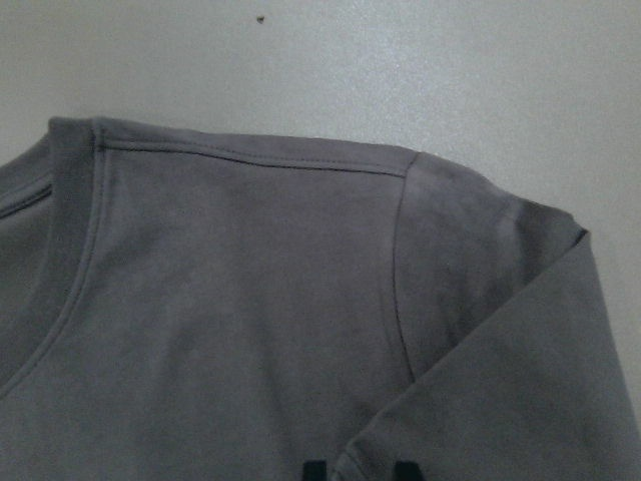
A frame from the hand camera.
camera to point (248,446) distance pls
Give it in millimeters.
165 millimeters.

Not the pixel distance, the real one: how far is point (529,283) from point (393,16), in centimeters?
12.8 centimeters.

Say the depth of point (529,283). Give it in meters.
0.164 meters.

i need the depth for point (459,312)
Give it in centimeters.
16.8 centimeters.

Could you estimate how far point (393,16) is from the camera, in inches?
8.0 inches.

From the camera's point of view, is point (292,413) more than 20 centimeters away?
Nope.

